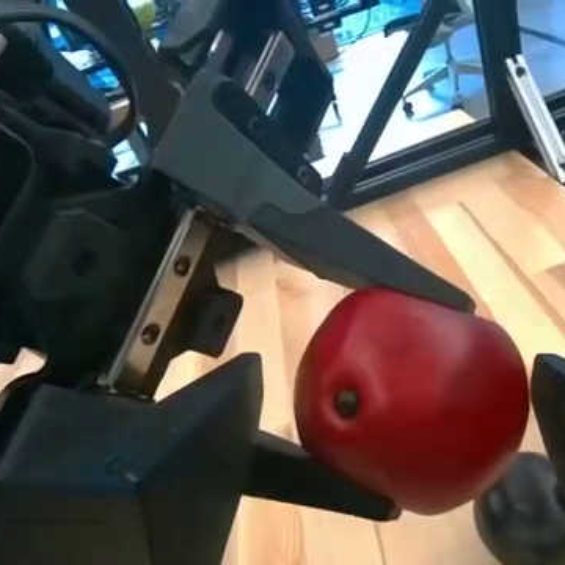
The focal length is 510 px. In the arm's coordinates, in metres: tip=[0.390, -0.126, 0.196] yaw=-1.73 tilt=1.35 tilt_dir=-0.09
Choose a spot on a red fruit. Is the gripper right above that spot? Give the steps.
Red fruit: pixel (410, 393)
Going straight down, the gripper lands: below the picture
Gap right in the picture ≈ 0.000 m
Gap up in the picture ≈ -0.009 m (measured in the arm's xy plane; from this camera angle, the point appears above the landing spot)
Picture right, in the arm's axes = (cos(yaw), sin(yaw)) = (cos(-1.73), sin(-1.73)) = (-0.159, -0.987)
Picture up, in the arm's axes = (-sin(yaw), cos(yaw)) = (0.987, -0.159)
Move = gap right × picture right + gap up × picture up = 0.000 × (-0.159, -0.987) + (-0.009) × (0.987, -0.159) = (-0.009, 0.001) m
Goal = tip + move = (0.390, -0.126) + (-0.009, 0.001) = (0.381, -0.125) m
Distance to move = √((-0.009)² + 0.001²) = 0.009 m
Lined up (within 0.02 m)? 0.009 < 0.02, so yes
